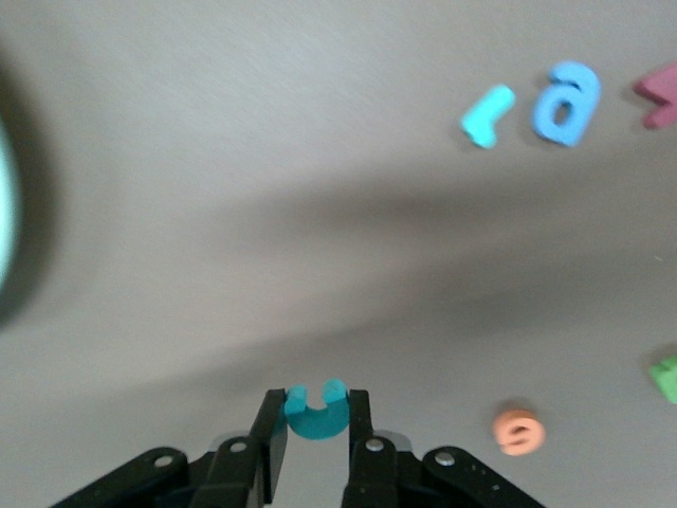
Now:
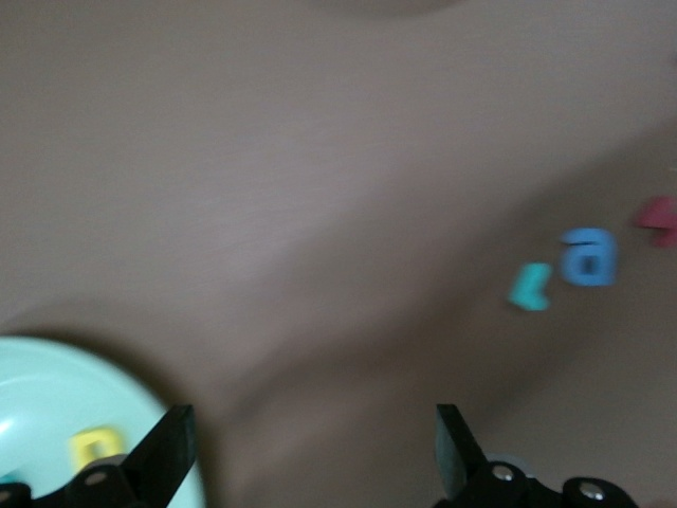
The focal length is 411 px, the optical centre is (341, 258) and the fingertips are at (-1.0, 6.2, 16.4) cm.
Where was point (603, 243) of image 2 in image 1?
[588, 92]
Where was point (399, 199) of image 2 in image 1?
out of view
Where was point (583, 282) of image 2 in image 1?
[545, 131]
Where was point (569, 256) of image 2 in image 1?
[547, 95]
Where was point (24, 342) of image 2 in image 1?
out of view
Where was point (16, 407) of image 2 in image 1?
out of view
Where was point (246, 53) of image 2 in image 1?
out of view
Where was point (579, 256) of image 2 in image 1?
[556, 98]
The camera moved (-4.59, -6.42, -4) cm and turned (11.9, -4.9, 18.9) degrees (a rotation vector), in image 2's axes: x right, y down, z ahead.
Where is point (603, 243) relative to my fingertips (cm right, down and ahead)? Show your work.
Match in image 1: (588, 92)
Lens distortion: small
With the camera's turn undone = (588, 92) rotated by (-11.9, 4.9, -18.9) degrees = (563, 105)
Disparity in y = 105 - 243 = -138 px
Pixels from centre = 105 - 258 = -153 px
Depth = (focal length × move down - pixels from centre × move ahead) / disparity = (411 × (-6.42) - (-153) × (-4)) / (-138) = (-2638.62 - 612) / (-138) = -3250.62 / (-138) = 23.6 cm
Right of the camera ≈ 15.2 cm
Down from the camera ≈ -0.9 cm
From the fingertips = (right, down, depth) - fingertips = (15.2, -0.9, 23.6) - (-1.0, 6.2, 16.4) = (16.2, -7.1, 7.2) cm
Between the fingers? no
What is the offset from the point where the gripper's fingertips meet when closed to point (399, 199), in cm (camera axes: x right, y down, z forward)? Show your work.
Match in image 1: out of view, so can't triangulate
Depth by eye ≈ 23.3 cm
Right of the camera = (x - centre x) × depth / focal length = (399 - 341) × 23.3 / 411 = 3.3 cm
Down from the camera = (y - centre y) × depth / focal length = (199 - 258) × 23.3 / 411 = -3.3 cm
From the fingertips = (right, down, depth) - fingertips = (3.3, -3.3, 23.3) - (-1.0, 6.2, 16.4) = (4.3, -9.5, 6.9) cm
Between the fingers? no
